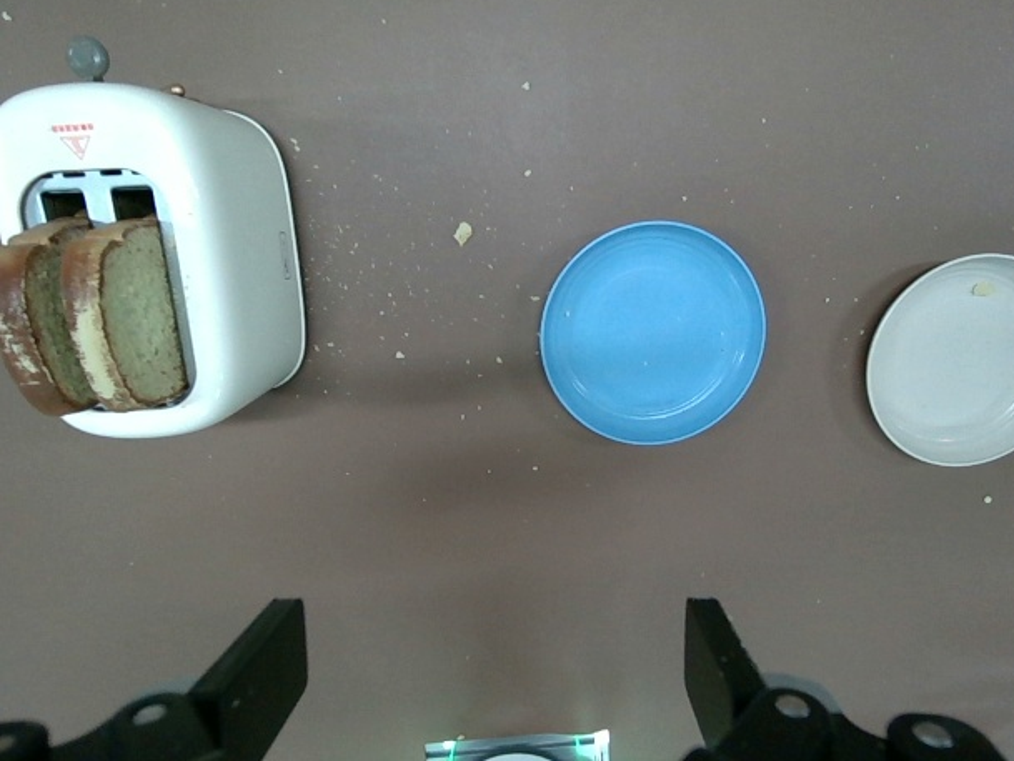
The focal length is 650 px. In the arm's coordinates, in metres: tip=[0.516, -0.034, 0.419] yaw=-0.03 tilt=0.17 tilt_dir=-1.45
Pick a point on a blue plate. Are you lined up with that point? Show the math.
Blue plate: pixel (653, 327)
Spot straight below the gripper: (513, 315)
Gap right in the picture: about 0.125 m
Gap up in the picture: about -0.012 m
Picture right, in the arm's axes = (cos(yaw), sin(yaw)) = (cos(-0.03), sin(-0.03)) = (1.000, -0.030)
Picture up, in the arm's axes = (-sin(yaw), cos(yaw)) = (0.030, 1.000)
Move = gap right * picture right + gap up * picture up = 0.125 * (1.000, -0.030) + (-0.012) * (0.030, 1.000) = (0.125, -0.016) m
Target = tip + move = (0.516, -0.034) + (0.125, -0.016) = (0.641, -0.050) m
Length of the move = sqrt(0.125^2 + (-0.016)^2) = 0.126 m
Lined up (within 0.02 m)? 0.126 >= 0.02, so no
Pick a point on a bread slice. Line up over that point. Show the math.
Bread slice: pixel (117, 278)
Spot straight below the gripper: (513, 315)
Gap right in the picture: about -0.214 m
Gap up in the picture: about 0.064 m
Picture right, in the arm's axes = (cos(yaw), sin(yaw)) = (cos(-0.03), sin(-0.03)) = (1.000, -0.030)
Picture up, in the arm's axes = (-sin(yaw), cos(yaw)) = (0.030, 1.000)
Move = gap right * picture right + gap up * picture up = -0.214 * (1.000, -0.030) + 0.064 * (0.030, 1.000) = (-0.212, 0.070) m
Target = tip + move = (0.516, -0.034) + (-0.212, 0.070) = (0.304, 0.036) m
Length of the move = sqrt((-0.212)^2 + 0.070^2) = 0.223 m
Already lined up (within 0.02 m)? 0.223 >= 0.02, so no
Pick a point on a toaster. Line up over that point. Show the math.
Toaster: pixel (109, 152)
Spot straight below the gripper: (513, 315)
Gap right in the picture: about -0.238 m
Gap up in the picture: about 0.134 m
Picture right, in the arm's axes = (cos(yaw), sin(yaw)) = (cos(-0.03), sin(-0.03)) = (1.000, -0.030)
Picture up, in the arm's axes = (-sin(yaw), cos(yaw)) = (0.030, 1.000)
Move = gap right * picture right + gap up * picture up = -0.238 * (1.000, -0.030) + 0.134 * (0.030, 1.000) = (-0.234, 0.141) m
Target = tip + move = (0.516, -0.034) + (-0.234, 0.141) = (0.282, 0.107) m
Length of the move = sqrt((-0.234)^2 + 0.141^2) = 0.273 m
Already lined up (within 0.02 m)? 0.273 >= 0.02, so no
